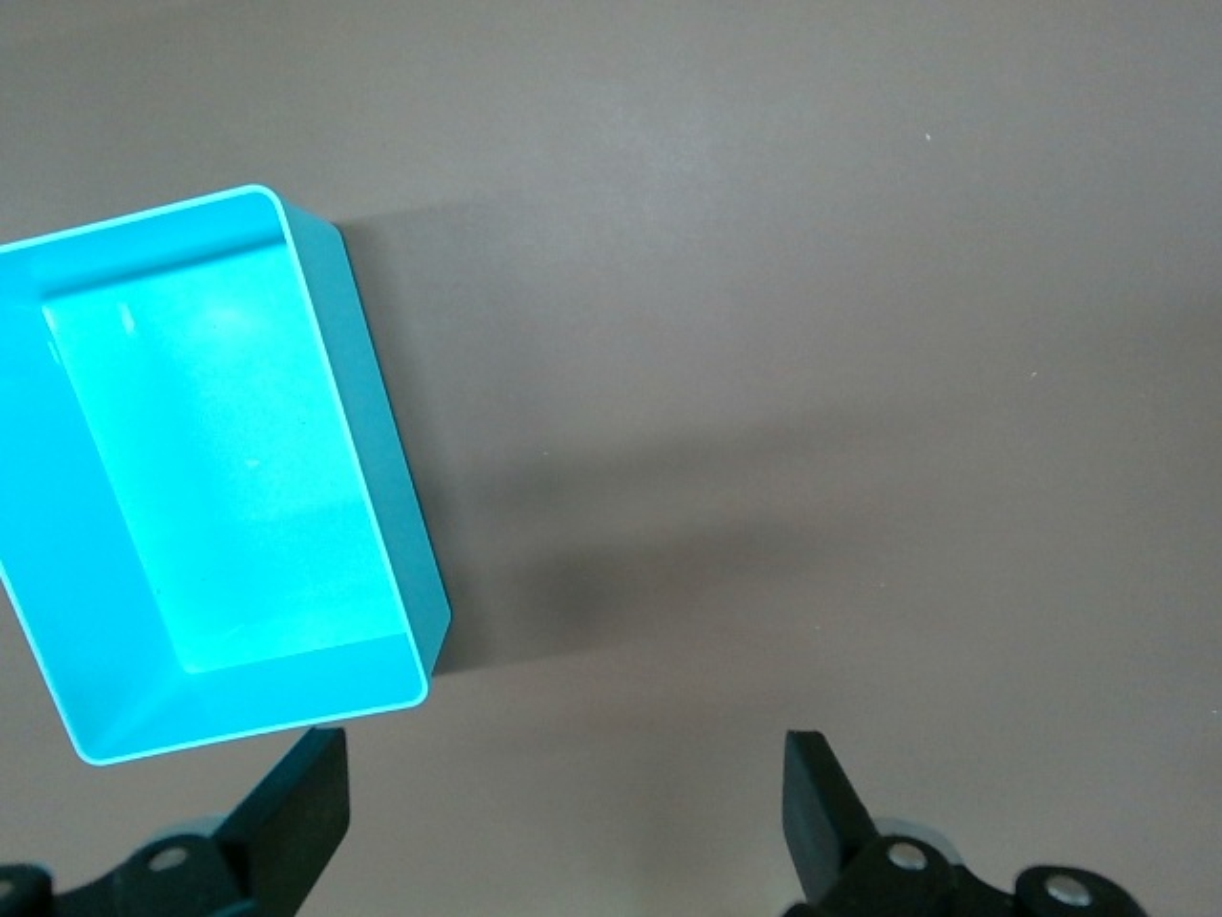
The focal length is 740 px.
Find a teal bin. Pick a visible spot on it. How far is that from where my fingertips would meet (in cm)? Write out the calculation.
Where the fingertips would meet: pixel (570, 746), depth ~ 16.4 cm
Teal bin: pixel (218, 568), depth ~ 55.9 cm
Ahead = object depth - fingertip depth = 55.9 - 16.4 = 39.5 cm
Right of the fingertips ~ -29.2 cm
Down from the fingertips ~ 1.5 cm
Distance = sqrt(ahead**2 + right**2 + down**2) = sqrt(39.5**2 + (-29.2)**2 + 1.5**2) = 49.1 cm
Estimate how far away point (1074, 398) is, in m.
0.514
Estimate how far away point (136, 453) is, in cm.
54.0
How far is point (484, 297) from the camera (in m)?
0.506
